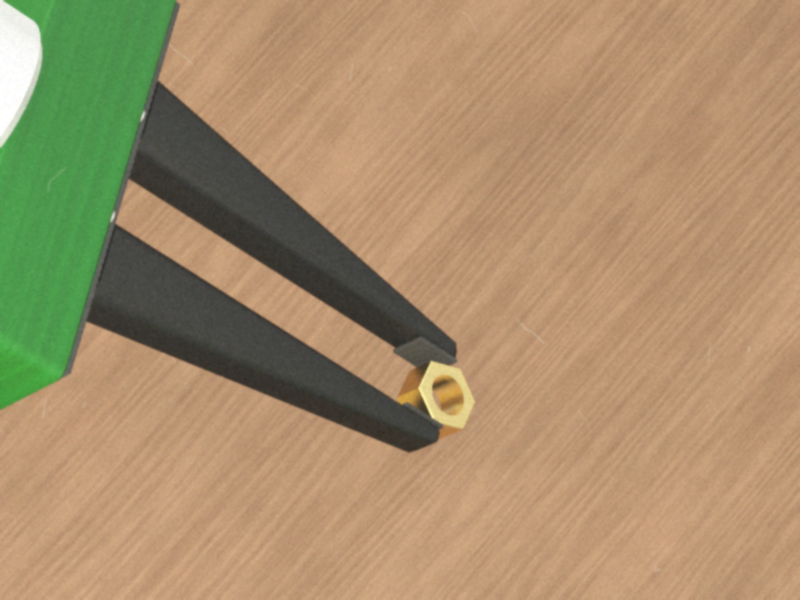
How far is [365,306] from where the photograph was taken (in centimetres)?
80.5

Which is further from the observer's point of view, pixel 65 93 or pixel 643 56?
pixel 643 56

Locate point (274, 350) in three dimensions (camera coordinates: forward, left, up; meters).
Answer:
(0.770, 0.035, -0.014)

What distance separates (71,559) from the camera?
0.99 meters

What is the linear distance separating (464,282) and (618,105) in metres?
0.09

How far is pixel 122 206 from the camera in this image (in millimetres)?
1027

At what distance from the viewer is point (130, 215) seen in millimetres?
1026

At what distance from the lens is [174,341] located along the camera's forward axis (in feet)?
2.48

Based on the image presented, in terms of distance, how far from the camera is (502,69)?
1042mm

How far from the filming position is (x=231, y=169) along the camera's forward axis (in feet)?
2.56

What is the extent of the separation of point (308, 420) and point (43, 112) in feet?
0.96

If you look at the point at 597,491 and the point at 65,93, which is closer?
the point at 65,93

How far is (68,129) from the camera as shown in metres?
0.73

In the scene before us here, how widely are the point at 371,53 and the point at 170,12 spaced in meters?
0.28

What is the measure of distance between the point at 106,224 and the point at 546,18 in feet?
1.16

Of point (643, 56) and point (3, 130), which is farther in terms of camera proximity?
point (643, 56)

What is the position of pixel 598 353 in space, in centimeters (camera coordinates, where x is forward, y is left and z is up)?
(100.7, -7.2, -1.9)

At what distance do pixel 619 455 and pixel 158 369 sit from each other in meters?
0.17

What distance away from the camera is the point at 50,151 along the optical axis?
0.73 m

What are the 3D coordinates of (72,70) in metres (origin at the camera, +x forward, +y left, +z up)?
(0.740, 0.087, 0.061)

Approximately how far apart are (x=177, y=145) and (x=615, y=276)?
287 mm
